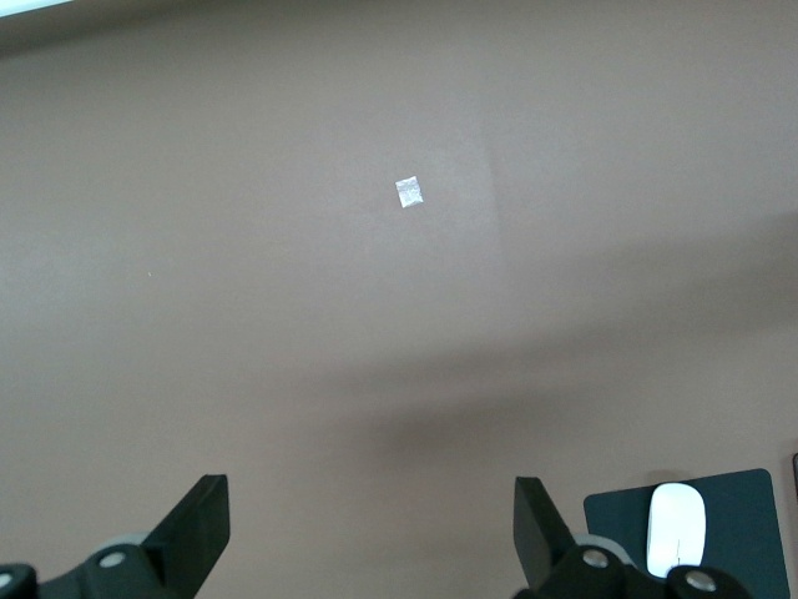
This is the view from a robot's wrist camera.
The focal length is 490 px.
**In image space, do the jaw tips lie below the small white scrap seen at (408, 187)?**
Yes

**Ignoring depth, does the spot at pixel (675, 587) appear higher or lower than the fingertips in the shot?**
Lower

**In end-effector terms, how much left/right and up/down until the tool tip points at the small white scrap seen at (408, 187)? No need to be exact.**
Right: 2 cm and up: 16 cm

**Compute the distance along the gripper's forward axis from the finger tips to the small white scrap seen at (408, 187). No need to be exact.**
39 cm

